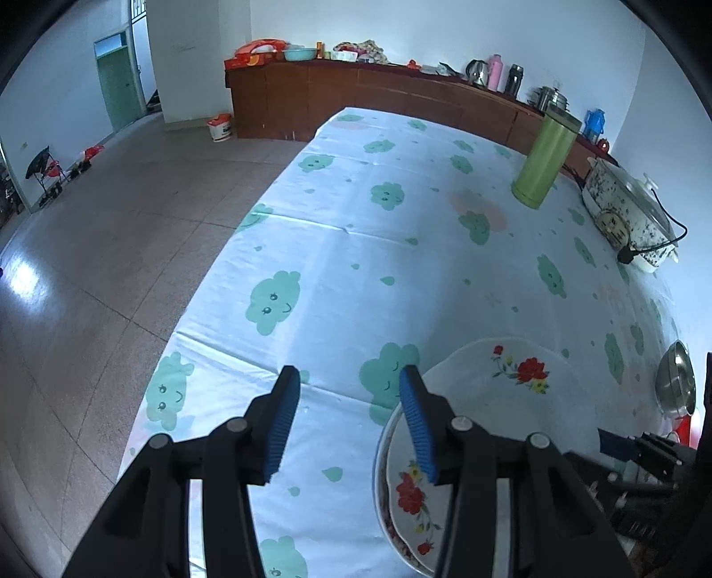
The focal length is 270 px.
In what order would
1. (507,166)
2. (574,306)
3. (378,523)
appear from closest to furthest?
(378,523), (574,306), (507,166)

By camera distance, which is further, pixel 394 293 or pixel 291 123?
pixel 291 123

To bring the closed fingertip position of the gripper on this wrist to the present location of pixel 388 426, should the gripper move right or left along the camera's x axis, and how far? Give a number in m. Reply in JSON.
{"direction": "right", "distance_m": 0.023}

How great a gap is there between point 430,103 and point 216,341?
2.134m

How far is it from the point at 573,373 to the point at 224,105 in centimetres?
345.4

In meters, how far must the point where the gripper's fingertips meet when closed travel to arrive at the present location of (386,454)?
0.053

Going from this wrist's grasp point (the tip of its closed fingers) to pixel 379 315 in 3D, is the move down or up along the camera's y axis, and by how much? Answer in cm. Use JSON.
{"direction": "up", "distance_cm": 2.5}

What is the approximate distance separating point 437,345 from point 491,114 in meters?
2.107

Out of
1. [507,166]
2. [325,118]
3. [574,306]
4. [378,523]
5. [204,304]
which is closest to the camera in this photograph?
[378,523]

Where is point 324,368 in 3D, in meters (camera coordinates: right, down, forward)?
(-0.018, 0.049, 0.205)

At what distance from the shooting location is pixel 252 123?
6.608 ft

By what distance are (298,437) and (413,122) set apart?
63.9 centimetres

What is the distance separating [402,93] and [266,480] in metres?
2.216

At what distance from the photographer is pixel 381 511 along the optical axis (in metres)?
0.115

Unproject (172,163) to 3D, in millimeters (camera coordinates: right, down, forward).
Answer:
(-1665, -1340, 1931)

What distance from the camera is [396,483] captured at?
12.5 cm

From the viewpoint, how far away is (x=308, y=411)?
187 mm

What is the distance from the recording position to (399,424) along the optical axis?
14.2 cm

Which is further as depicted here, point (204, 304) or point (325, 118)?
point (325, 118)

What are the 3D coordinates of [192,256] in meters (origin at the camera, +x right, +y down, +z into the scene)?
(-0.862, -0.265, 1.320)

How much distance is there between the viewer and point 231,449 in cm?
6.3

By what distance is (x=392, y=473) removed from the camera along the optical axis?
0.127m

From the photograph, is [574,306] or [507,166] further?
[507,166]

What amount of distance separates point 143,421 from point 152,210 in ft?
6.674

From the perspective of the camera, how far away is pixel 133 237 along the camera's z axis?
4.585ft

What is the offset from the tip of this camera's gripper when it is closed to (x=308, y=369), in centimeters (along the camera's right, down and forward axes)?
(-3.1, 1.5, 7.4)

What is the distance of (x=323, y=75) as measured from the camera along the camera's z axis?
154.1 centimetres
